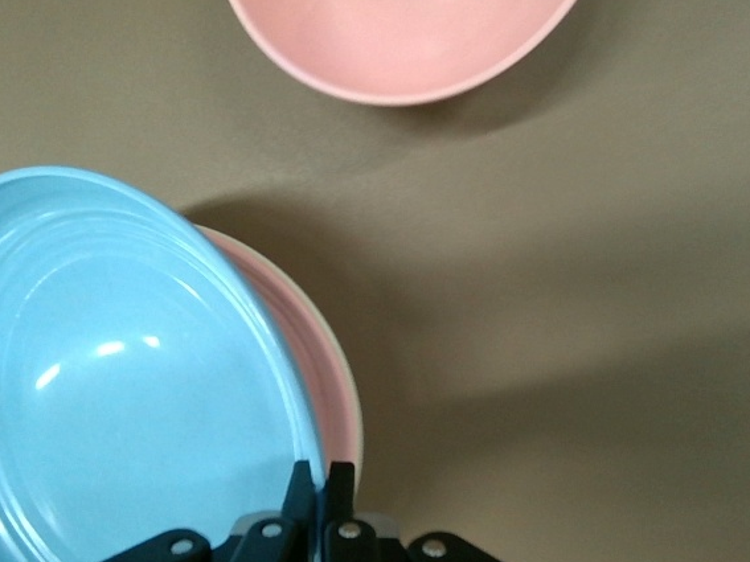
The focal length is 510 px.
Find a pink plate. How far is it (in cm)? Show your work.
Position in the image: (319, 372)
Endpoints: (249, 248), (361, 463)
Size in the image = √((361 - 249)² + (463 - 248)²) = 242 px
Physical size ≈ 10.7 cm
Depth = focal length · physical size / size in the image = 510 · 10.7 / 242 = 22.5 cm
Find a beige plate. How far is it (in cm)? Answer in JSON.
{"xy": [357, 430], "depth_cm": 24.4}
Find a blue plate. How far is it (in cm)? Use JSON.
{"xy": [93, 385], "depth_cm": 18.0}
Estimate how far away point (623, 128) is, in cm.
21.3
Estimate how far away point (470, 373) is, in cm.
24.2
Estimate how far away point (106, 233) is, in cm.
16.6
